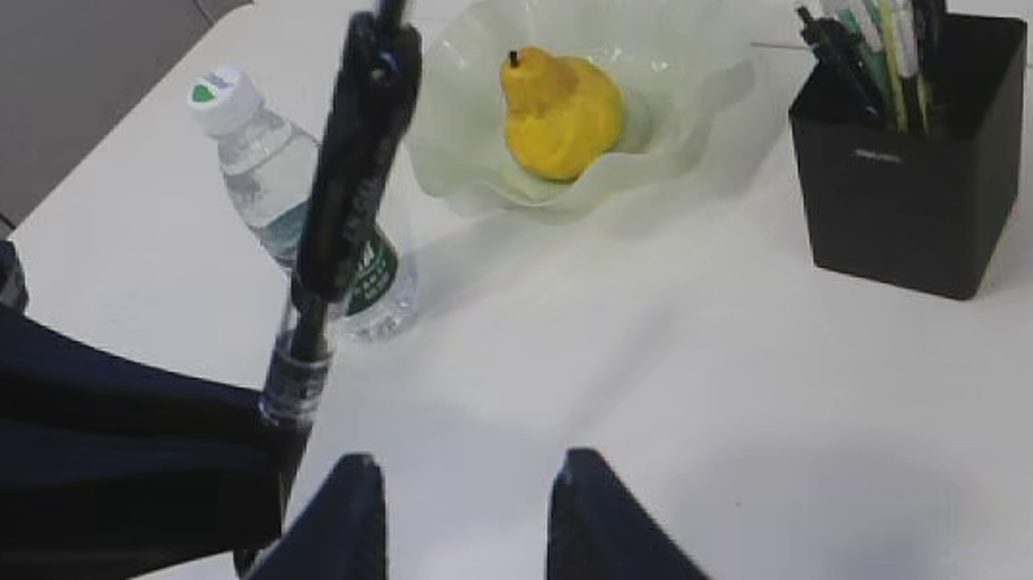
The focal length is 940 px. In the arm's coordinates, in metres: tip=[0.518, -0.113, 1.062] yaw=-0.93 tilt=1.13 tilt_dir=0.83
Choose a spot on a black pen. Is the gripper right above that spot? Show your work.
Black pen: pixel (825, 37)
Where the gripper would land: below the image
Error right in the image ≈ 0.099 m
Error up in the image ≈ 0.283 m
Image right, in the arm's axes = (cos(yaw), sin(yaw)) = (cos(-0.93), sin(-0.93)) = (0.598, -0.802)
Image up, in the arm's axes = (-sin(yaw), cos(yaw)) = (0.802, 0.598)
Move = error right × image right + error up × image up = 0.099 × (0.598, -0.802) + 0.283 × (0.802, 0.598) = (0.286, 0.090) m
Target = tip + move = (0.518, -0.113) + (0.286, 0.090) = (0.804, -0.023) m
Length of the move = √(0.286² + 0.090²) = 0.300 m
Lined up (within 0.02 m)? 0.300 ≥ 0.02, so no
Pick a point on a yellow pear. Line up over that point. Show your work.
Yellow pear: pixel (565, 106)
Where the gripper would land: below the image
Error right in the image ≈ -0.031 m
Error up in the image ≈ 0.362 m
Image right, in the arm's axes = (cos(yaw), sin(yaw)) = (cos(-0.93), sin(-0.93)) = (0.598, -0.802)
Image up, in the arm's axes = (-sin(yaw), cos(yaw)) = (0.802, 0.598)
Move = error right × image right + error up × image up = -0.031 × (0.598, -0.802) + 0.362 × (0.802, 0.598) = (0.272, 0.241) m
Target = tip + move = (0.518, -0.113) + (0.272, 0.241) = (0.790, 0.128) m
Length of the move = √(0.272² + 0.241²) = 0.363 m
Lined up already (within 0.02 m)? 0.363 ≥ 0.02, so no
